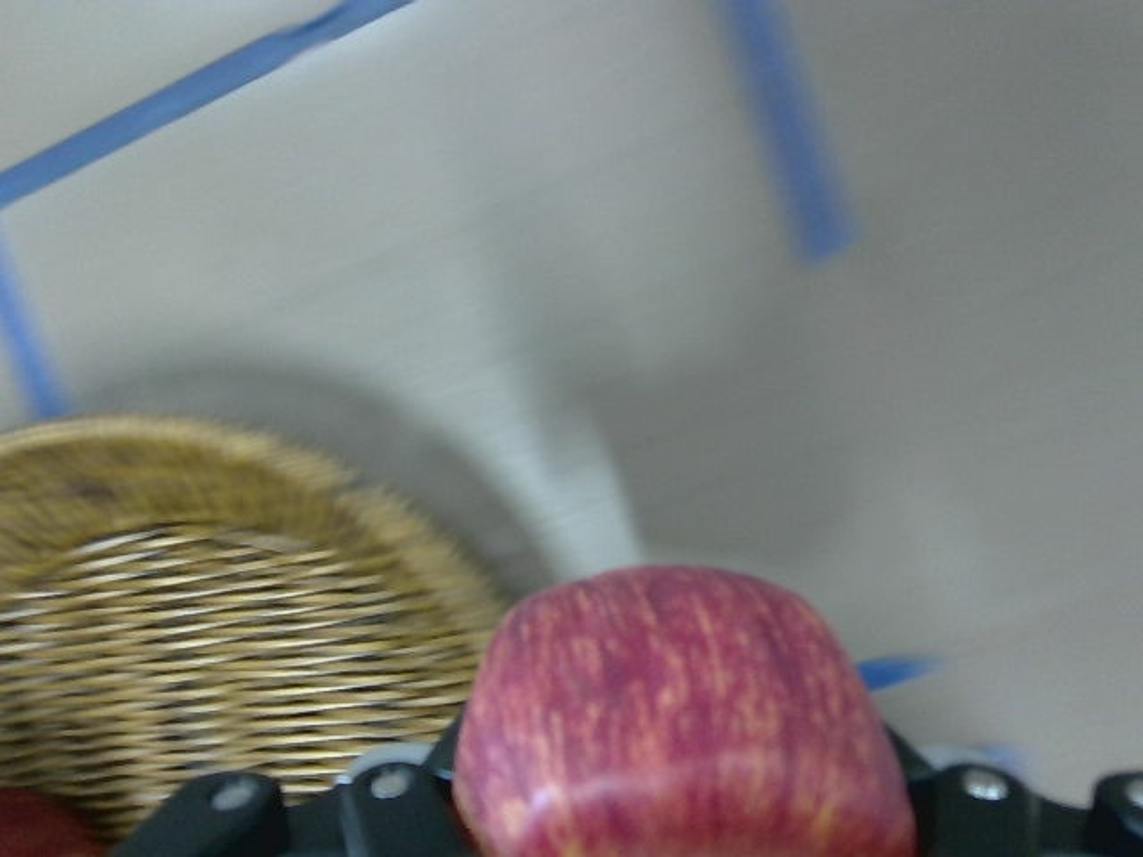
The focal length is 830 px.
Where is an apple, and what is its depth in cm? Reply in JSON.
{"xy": [661, 709], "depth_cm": 10.1}
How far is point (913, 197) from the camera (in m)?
0.235
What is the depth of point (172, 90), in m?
0.248
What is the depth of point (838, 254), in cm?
23.8
